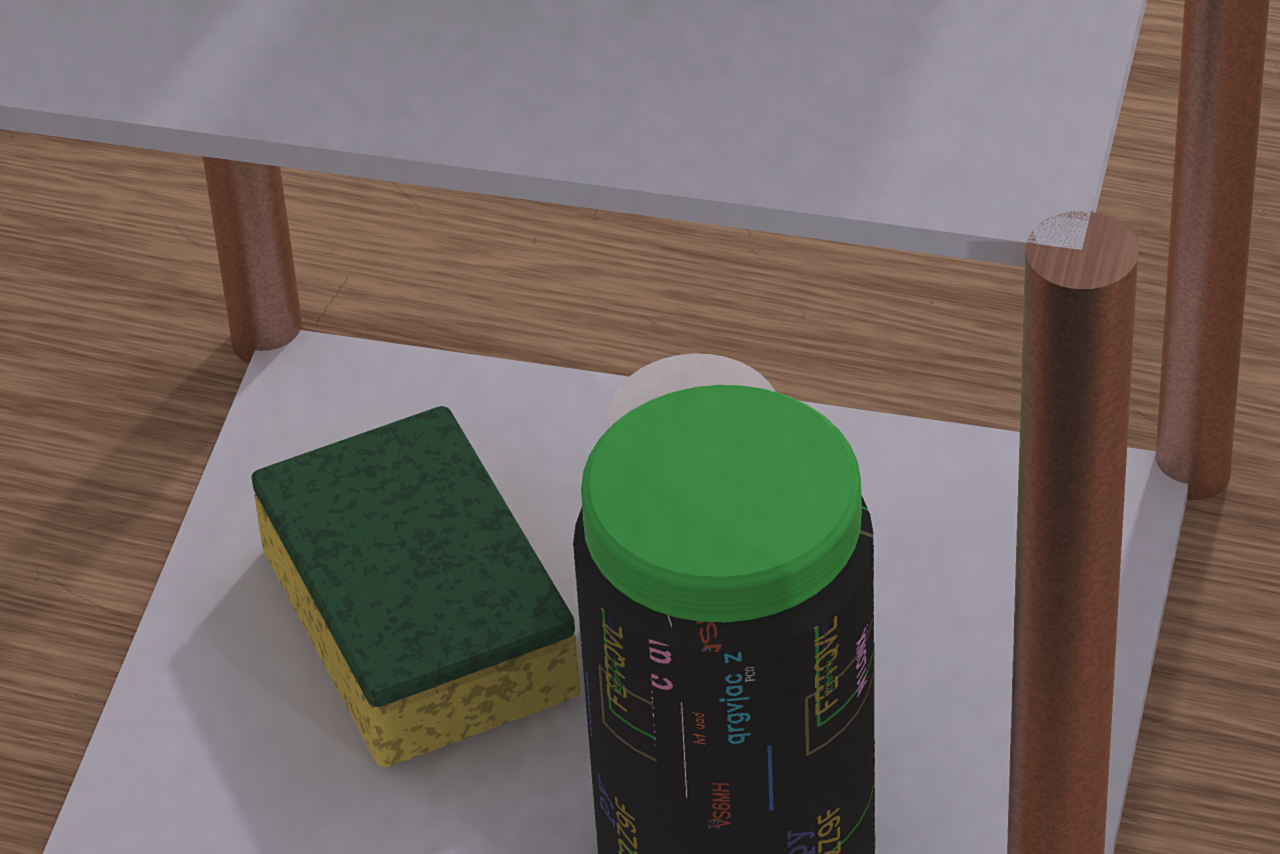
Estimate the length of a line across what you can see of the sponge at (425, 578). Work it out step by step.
True span ≈ 6.1 cm
Endpoints: (311, 639), (519, 528)
Span in the image = sqrt((519 - 311)^2 + (639 - 528)^2) = 236 px
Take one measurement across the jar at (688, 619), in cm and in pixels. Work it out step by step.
True span ≈ 6.7 cm
Endpoints: (579, 620), (873, 618)
Span in the image = sqrt((873 - 579)^2 + (620 - 618)^2) = 294 px
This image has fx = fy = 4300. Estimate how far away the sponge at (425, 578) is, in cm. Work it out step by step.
Distance = focal length * true span / span in the image = 4300 * 6.1 / 236 = 111.1 cm
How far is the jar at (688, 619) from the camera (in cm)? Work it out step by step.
Distance = focal length * true span / span in the image = 4300 * 6.7 / 294 = 98.0 cm
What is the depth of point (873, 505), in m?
1.154
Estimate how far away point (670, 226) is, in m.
1.242
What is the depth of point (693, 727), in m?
0.980
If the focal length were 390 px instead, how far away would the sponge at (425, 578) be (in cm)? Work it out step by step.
Distance = focal length * true span / span in the image = 390 * 6.1 / 236 = 10.1 cm
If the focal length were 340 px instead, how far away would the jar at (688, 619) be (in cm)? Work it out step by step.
Distance = focal length * true span / span in the image = 340 * 6.7 / 294 = 7.7 cm
